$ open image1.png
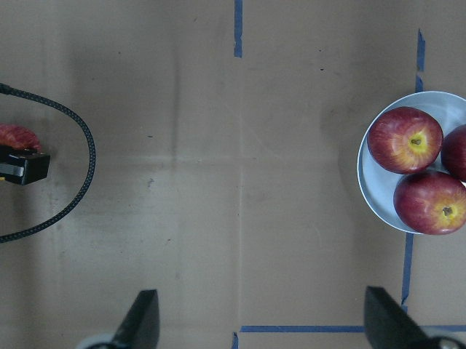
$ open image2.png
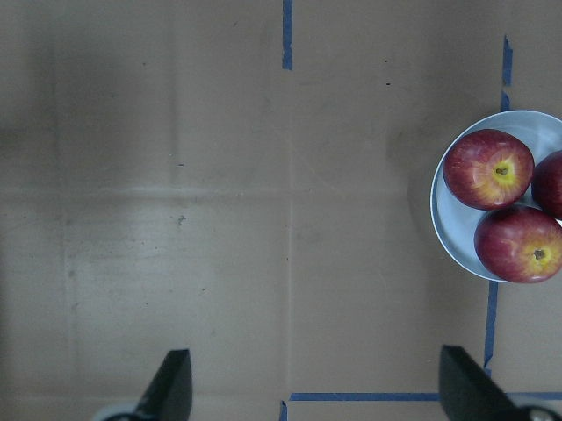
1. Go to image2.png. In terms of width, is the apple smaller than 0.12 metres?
Yes.
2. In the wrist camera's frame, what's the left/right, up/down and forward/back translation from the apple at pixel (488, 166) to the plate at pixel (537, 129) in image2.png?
Right by 0.082 metres, up by 0.046 metres and forward by 0.057 metres.
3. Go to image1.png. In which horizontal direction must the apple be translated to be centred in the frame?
Left.
